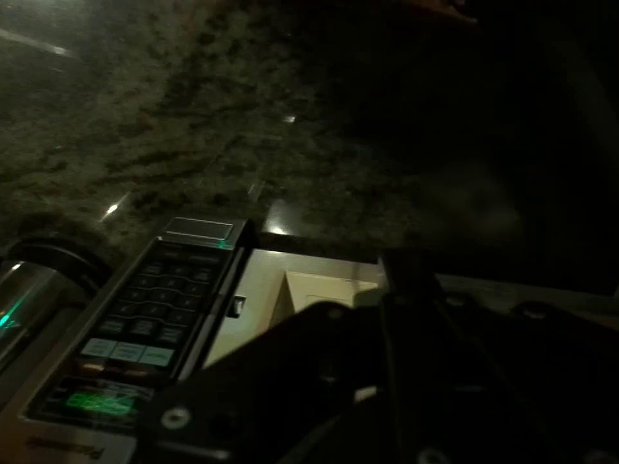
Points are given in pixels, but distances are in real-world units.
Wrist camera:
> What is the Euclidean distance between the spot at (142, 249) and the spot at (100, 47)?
18.9 centimetres
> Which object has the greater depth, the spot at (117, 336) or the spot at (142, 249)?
the spot at (142, 249)
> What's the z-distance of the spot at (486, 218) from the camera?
47.8 centimetres
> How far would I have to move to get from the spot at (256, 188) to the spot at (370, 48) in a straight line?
17.8 centimetres
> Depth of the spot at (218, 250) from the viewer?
44.2 centimetres
